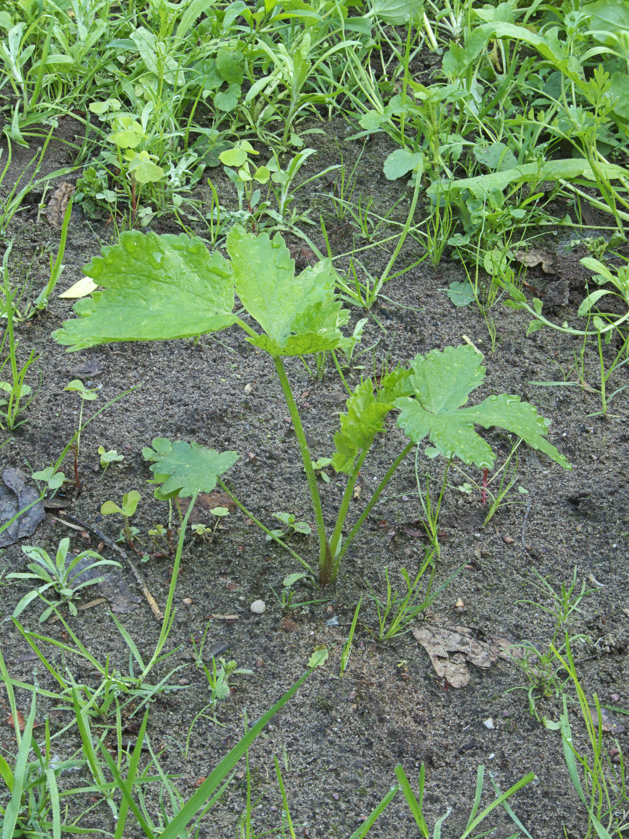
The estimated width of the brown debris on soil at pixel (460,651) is 3 cm.
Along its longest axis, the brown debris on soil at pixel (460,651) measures 5 cm.
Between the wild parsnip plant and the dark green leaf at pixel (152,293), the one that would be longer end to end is the wild parsnip plant.
